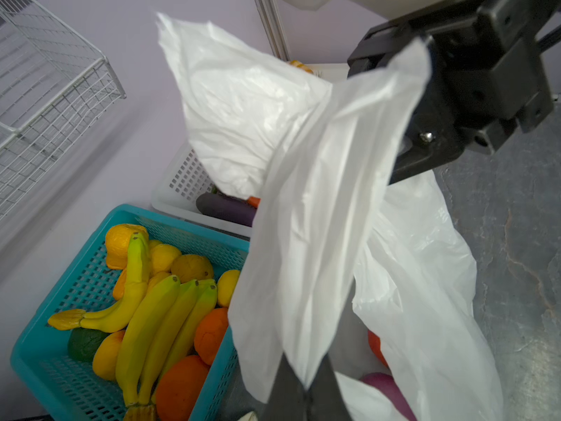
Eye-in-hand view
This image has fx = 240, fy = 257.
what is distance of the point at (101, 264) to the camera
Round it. 47 centimetres
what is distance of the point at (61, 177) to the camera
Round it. 41 centimetres
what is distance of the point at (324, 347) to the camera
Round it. 7 centimetres
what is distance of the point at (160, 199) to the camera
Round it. 46 centimetres
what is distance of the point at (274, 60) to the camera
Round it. 9 centimetres
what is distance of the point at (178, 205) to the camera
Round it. 49 centimetres
